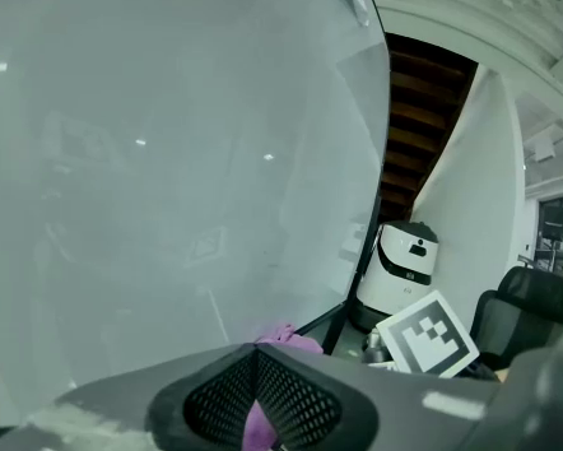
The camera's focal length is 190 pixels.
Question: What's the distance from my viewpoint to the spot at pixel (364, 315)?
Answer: 1.56 meters from the camera.

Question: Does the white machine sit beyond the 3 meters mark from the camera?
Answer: nope

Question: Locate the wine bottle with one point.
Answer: I can't tell, because I don't see any wine bottle.

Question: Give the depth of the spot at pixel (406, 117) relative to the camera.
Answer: Somewhere near 1.66 meters.

